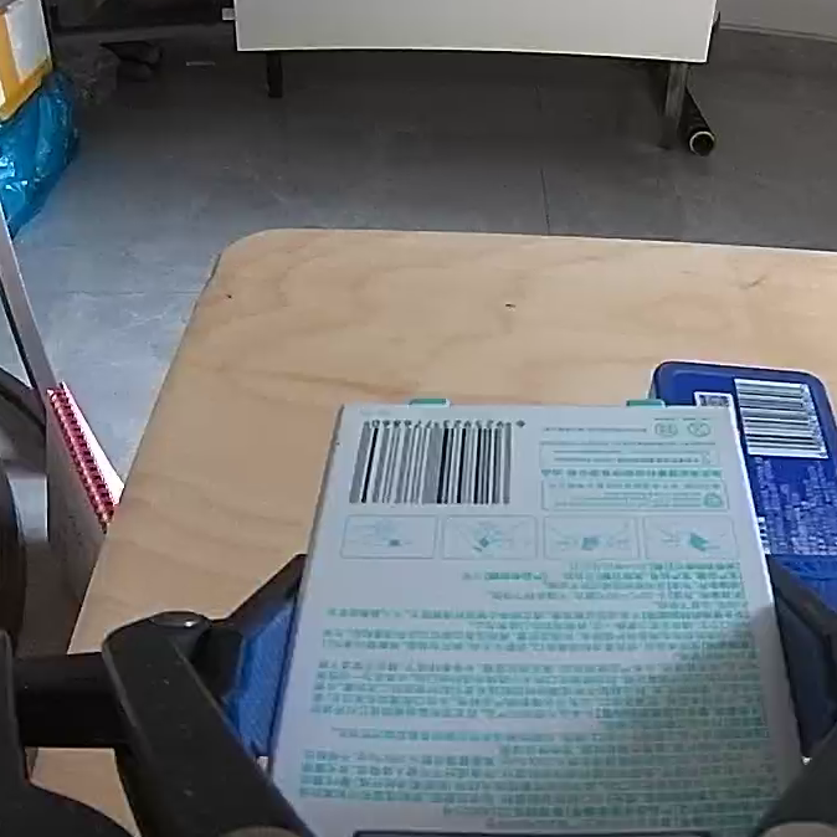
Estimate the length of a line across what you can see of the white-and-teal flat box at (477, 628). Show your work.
True size: about 6.3 cm
Edge pixels: (291, 634), (777, 619)
Size in pixels = sqrt((777 - 291)^2 + (634 - 619)^2) = 486 px
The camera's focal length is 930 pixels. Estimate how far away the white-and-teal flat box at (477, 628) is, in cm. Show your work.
Distance from the camera = focal length * true size / size in pixels = 930 * 6.3 / 486 = 12.1 cm
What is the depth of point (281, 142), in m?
1.24
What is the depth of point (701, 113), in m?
1.35
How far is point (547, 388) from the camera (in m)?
0.33
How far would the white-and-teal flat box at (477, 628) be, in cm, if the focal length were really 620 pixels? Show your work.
Distance from the camera = focal length * true size / size in pixels = 620 * 6.3 / 486 = 8.0 cm
